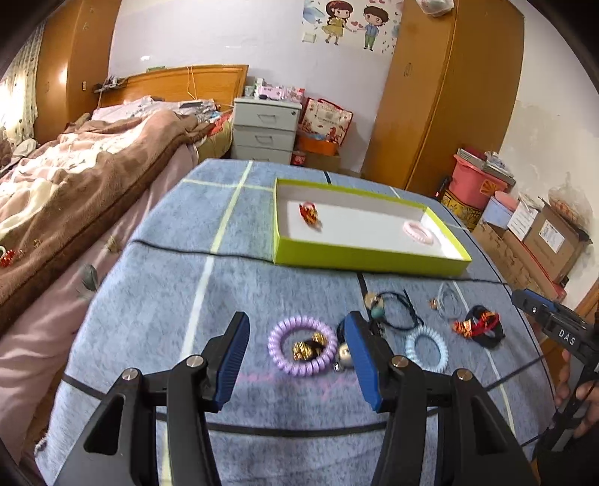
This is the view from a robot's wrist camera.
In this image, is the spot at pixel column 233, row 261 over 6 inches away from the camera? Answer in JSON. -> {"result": true}
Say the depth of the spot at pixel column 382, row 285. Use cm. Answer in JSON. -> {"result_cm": 23.5}
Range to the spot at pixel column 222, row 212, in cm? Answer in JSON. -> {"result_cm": 28.2}
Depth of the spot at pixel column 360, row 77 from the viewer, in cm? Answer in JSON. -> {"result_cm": 130.4}
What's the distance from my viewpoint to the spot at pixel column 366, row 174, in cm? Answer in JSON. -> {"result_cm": 165.9}
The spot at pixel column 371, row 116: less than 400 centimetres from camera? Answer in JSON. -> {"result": true}
